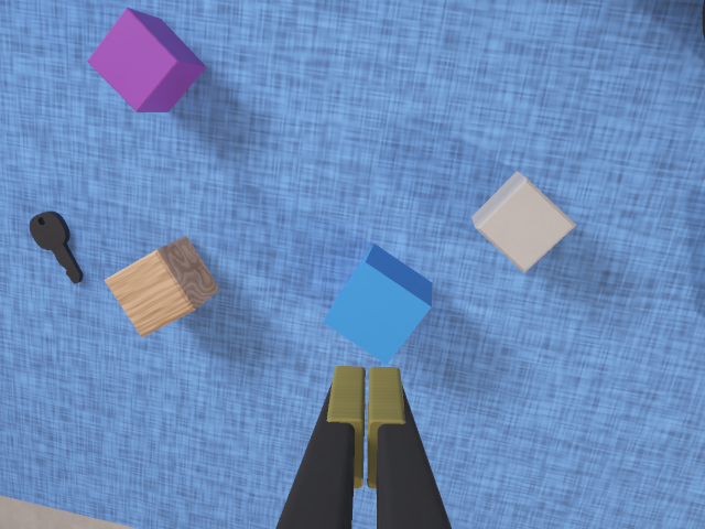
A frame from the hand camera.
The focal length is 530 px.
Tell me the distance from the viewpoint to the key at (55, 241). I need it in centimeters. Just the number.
27.5

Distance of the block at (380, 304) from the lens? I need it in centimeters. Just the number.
22.6

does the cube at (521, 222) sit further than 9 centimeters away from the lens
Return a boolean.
true

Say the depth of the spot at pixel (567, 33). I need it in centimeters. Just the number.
21.8

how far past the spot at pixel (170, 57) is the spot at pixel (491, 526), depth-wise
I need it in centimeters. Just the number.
7.1

